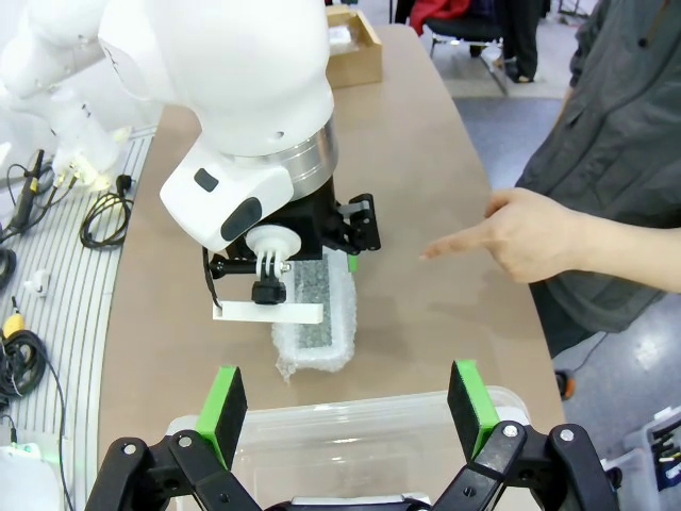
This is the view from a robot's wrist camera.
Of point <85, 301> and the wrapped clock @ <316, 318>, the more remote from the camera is point <85, 301>.
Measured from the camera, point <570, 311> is 57 centimeters away.
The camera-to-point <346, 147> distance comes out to 63 centimeters.
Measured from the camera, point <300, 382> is 44 centimeters away.
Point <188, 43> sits 15 centimeters from the camera.
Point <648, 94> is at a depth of 33 centimeters.
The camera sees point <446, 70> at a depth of 225 centimeters.
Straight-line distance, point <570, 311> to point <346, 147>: 47 centimeters.
